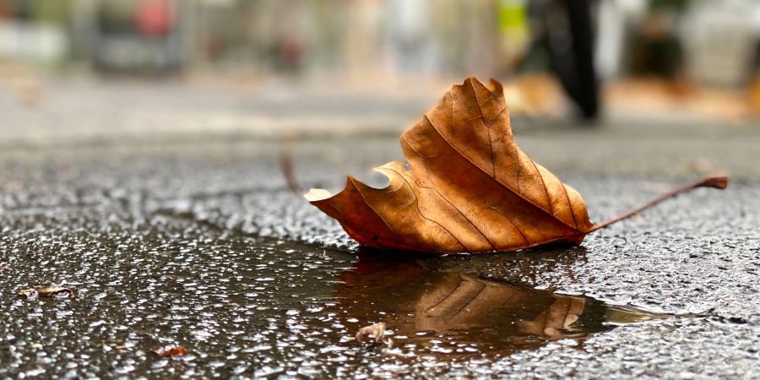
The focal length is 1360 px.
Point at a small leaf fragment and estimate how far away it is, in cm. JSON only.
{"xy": [46, 292], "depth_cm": 47.7}
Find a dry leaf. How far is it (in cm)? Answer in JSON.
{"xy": [464, 186], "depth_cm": 53.5}
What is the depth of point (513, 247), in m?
0.55
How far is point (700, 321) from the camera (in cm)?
45.4
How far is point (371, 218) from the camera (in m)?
0.53
